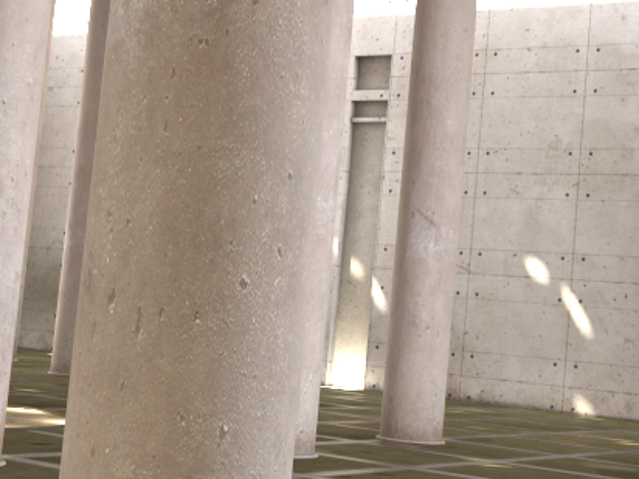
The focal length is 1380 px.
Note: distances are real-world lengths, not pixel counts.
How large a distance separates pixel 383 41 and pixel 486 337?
23.1 ft

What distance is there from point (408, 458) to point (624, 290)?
1246 cm

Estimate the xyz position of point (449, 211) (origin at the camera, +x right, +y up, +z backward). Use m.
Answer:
(1.65, 0.36, -17.42)

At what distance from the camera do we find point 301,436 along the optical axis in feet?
46.6

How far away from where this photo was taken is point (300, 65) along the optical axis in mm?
4689

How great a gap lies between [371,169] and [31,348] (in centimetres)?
1091

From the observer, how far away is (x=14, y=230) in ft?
37.7

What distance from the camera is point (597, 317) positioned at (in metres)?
26.8

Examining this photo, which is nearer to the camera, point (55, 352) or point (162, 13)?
point (162, 13)

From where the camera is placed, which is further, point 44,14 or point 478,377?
point 478,377

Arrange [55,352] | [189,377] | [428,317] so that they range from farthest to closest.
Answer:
[55,352]
[428,317]
[189,377]

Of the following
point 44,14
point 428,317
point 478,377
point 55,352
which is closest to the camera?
point 44,14

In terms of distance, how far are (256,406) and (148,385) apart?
0.37m

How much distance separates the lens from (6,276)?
37.6ft

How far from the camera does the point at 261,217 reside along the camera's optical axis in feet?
15.1

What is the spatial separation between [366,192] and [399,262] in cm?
1300

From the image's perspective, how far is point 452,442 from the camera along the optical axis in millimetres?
17729

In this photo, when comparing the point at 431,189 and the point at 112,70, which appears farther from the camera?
the point at 431,189

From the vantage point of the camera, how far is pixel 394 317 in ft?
57.3

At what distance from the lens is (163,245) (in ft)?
14.8

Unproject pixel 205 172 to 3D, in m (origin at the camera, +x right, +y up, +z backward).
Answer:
(-0.37, 0.22, -4.53)

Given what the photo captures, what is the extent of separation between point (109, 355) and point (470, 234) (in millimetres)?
24337

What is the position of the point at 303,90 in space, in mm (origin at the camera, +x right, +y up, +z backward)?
(-55, 511, -4706)
